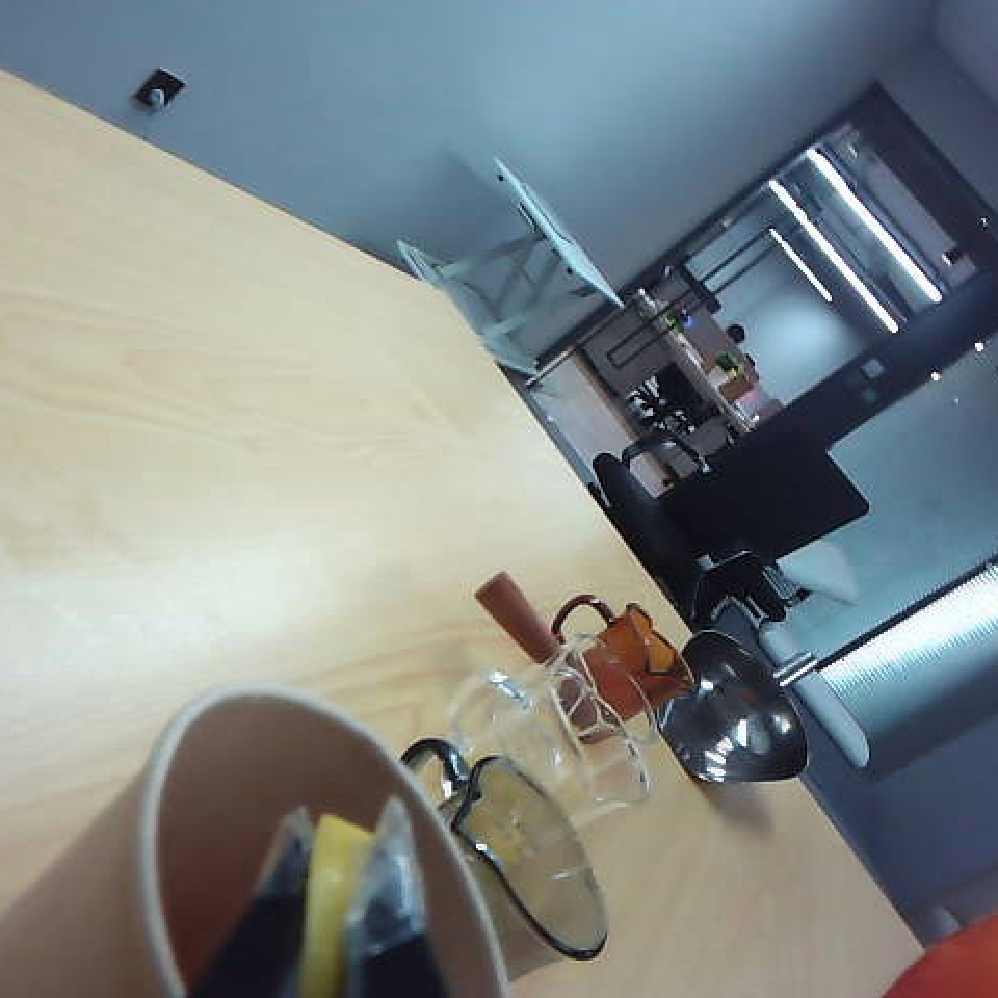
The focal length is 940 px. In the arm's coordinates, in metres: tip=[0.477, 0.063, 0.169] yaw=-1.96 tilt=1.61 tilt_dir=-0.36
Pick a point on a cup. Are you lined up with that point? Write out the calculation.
Cup: pixel (518, 841)
Going straight down, the gripper lands at: (335, 879)
Offset right in the picture ≈ 0.119 m
Offset up in the picture ≈ 0.141 m
Picture right, in the arm's axes = (cos(yaw), sin(yaw)) = (cos(-1.96), sin(-1.96)) = (-0.379, -0.925)
Picture up, in the arm's axes = (-sin(yaw), cos(yaw)) = (0.925, -0.379)
Move = offset right × picture right + offset up × picture up = 0.119 × (-0.379, -0.925) + 0.141 × (0.925, -0.379) = (0.085, -0.164) m
New position = tip + move = (0.477, 0.063) + (0.085, -0.164) = (0.562, -0.101) m
Length of the move = √(0.085² + (-0.164)²) = 0.185 m
Lined up (within 0.02 m)? 0.185 ≥ 0.02, so no
